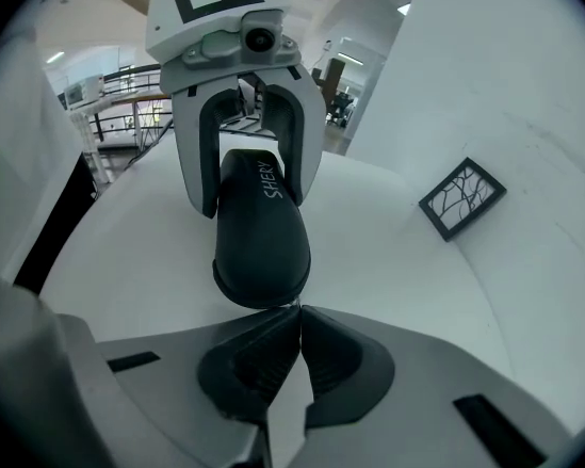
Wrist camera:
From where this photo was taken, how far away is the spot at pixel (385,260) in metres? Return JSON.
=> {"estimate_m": 0.176}
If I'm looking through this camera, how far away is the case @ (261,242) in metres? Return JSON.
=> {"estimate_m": 0.091}
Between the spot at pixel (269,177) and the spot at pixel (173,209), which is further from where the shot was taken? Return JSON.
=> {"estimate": "spot at pixel (173,209)"}
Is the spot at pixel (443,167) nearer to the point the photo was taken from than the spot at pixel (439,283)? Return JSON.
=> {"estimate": false}
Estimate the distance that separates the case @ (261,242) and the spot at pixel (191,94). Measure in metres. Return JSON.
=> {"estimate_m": 0.111}
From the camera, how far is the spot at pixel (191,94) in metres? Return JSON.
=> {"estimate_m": 0.077}
